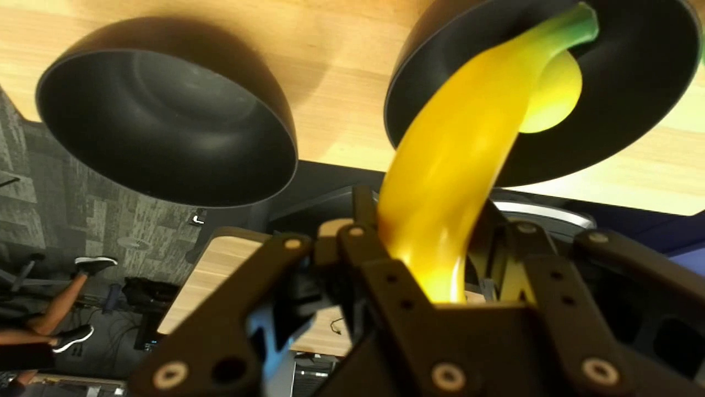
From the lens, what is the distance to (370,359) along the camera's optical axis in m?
0.08

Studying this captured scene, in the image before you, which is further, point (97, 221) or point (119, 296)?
point (119, 296)

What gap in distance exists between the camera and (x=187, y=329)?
0.09 meters

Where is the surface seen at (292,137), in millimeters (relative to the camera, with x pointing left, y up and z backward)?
(40, 41, -264)

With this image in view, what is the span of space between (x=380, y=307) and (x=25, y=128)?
185.8 cm

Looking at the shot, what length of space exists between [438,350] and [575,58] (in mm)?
270

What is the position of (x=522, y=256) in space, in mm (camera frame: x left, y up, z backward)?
(-46, -15, -109)

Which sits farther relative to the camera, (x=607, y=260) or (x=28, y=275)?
(x=28, y=275)

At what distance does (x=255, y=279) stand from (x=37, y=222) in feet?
8.22

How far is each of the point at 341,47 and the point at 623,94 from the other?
0.611ft

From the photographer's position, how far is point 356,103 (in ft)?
1.06

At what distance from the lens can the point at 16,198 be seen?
6.125 feet

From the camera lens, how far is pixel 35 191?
1801mm

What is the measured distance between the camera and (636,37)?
236 millimetres

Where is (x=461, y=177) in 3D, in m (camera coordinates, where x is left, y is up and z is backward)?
(-0.035, 0.008, -0.132)

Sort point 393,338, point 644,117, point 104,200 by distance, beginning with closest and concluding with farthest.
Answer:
point 393,338
point 644,117
point 104,200

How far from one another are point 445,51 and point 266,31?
0.12m

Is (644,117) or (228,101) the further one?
(228,101)

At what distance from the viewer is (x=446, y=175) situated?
132mm

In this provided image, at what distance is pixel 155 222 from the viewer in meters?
1.93

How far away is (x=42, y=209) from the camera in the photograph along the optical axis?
6.341 feet

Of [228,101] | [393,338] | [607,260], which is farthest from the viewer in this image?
[228,101]

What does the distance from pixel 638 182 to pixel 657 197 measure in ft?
0.15
